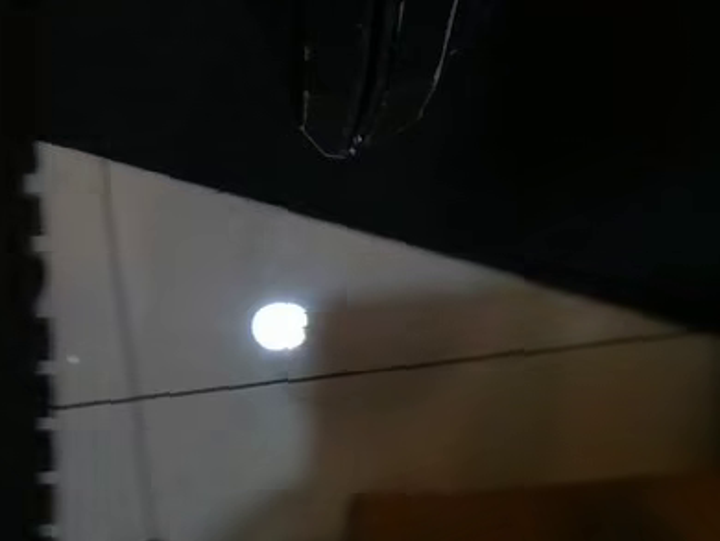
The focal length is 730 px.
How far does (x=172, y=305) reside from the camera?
613mm

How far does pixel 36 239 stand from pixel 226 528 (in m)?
0.31

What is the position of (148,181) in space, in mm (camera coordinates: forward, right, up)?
(588, -174, 73)

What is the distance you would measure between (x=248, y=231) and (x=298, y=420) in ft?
0.57

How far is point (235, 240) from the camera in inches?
24.16

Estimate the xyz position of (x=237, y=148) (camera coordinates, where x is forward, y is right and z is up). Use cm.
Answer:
(59.5, -10.1, 10.1)

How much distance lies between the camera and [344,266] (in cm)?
63.7

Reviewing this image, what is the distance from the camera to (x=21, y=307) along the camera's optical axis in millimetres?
563

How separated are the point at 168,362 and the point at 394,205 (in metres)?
0.23

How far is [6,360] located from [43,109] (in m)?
0.20

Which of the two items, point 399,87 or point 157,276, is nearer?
point 399,87

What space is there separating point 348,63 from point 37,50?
1.808 ft

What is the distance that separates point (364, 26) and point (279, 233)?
0.55 meters

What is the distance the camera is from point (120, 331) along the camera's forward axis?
0.61m

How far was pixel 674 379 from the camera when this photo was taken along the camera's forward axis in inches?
29.83

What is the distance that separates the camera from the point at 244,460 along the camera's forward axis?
655mm

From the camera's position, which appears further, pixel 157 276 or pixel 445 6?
pixel 157 276

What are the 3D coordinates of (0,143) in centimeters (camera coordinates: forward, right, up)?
(52.3, -26.9, 9.6)

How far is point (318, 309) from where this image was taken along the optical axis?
0.64 meters

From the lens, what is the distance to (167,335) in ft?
2.02
